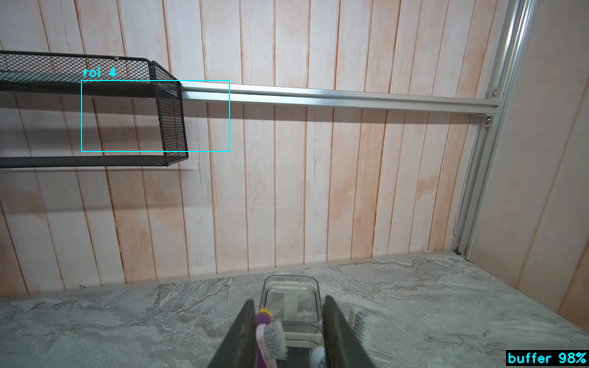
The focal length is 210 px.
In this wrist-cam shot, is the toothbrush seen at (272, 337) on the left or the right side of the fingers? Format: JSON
{"estimate": "left"}
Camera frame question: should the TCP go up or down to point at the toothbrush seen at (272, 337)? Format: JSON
{"estimate": "down"}
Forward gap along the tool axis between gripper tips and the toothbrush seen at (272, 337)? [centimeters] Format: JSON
{"estimate_cm": 1.1}
